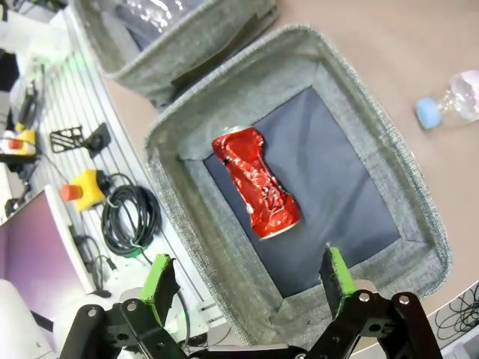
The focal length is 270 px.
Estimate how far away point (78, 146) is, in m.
0.538
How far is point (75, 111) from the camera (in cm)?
62.1
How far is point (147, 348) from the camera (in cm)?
7.3
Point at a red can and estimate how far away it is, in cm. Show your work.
Pixel: (272, 207)
Endpoints: (231, 130), (282, 231)
Size in the image = sqrt((282 - 231)**2 + (231 - 130)**2) = 113 px
Real size ~ 11.8 cm
Depth = focal length * real size / size in the image = 270 * 11.8 / 113 = 28.2 cm
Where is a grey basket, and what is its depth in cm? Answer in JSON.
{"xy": [197, 39], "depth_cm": 25.7}
